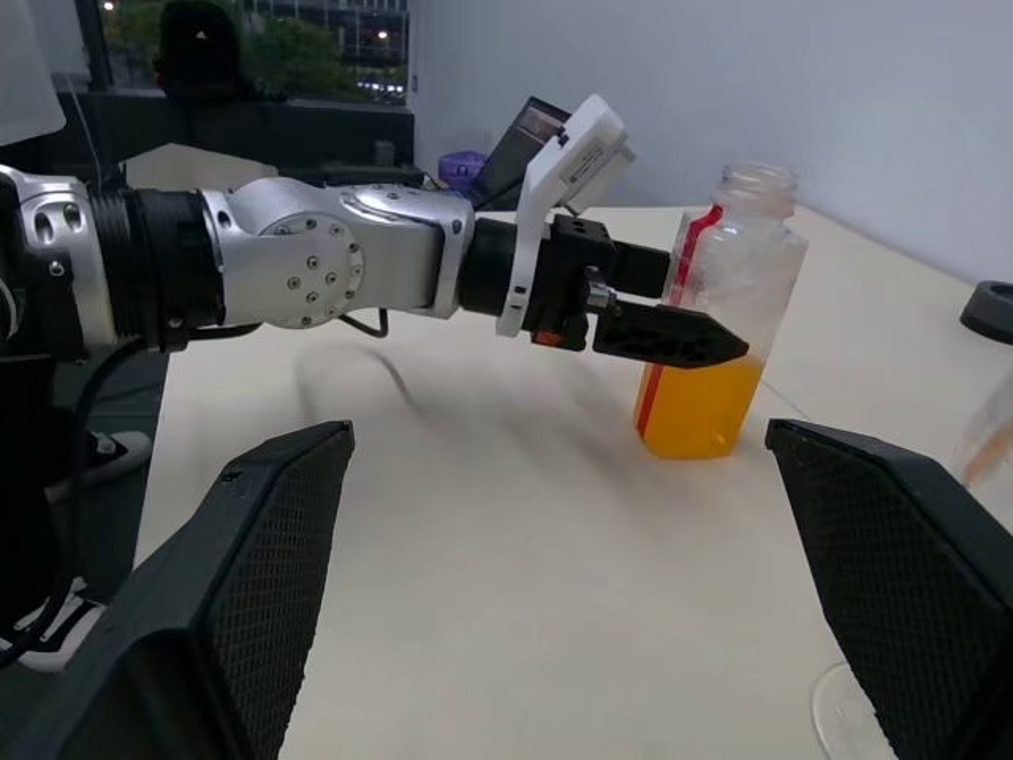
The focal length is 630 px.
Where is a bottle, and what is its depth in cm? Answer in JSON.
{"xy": [736, 257], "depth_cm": 28.4}
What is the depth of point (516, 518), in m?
0.300
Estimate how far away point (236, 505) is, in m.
0.070
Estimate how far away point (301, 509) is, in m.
0.079
